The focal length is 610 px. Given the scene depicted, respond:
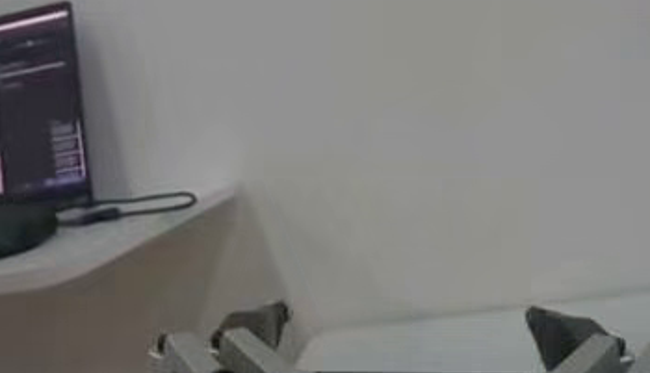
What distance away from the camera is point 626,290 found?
26.66 inches

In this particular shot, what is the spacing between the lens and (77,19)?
0.820 metres

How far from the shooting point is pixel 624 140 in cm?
65.5

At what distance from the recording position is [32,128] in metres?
0.805

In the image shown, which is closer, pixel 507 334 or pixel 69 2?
pixel 507 334

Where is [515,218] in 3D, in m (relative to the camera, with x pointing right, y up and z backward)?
(0.225, -0.037, -0.703)

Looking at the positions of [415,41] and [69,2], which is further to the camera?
[69,2]

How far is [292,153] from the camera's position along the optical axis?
767mm

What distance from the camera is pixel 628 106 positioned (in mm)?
648

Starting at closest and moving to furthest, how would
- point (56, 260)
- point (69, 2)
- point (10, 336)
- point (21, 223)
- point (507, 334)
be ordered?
point (56, 260)
point (21, 223)
point (507, 334)
point (69, 2)
point (10, 336)

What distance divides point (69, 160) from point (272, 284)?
0.970 feet

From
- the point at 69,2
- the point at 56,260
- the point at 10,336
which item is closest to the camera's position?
the point at 56,260

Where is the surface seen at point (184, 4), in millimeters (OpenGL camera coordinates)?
(-172, 227, -774)

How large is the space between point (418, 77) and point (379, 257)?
0.738ft

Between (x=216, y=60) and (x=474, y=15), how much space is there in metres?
0.322

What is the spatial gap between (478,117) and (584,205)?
15.8 cm

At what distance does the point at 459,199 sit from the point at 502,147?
80 millimetres

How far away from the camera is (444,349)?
2.127 feet

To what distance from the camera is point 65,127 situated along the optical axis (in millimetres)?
792

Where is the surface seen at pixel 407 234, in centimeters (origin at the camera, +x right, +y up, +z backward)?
(10.3, -5.8, -74.3)

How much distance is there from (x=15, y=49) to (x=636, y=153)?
768 mm

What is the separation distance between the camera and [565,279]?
0.697 meters

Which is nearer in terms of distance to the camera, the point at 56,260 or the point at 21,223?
the point at 56,260
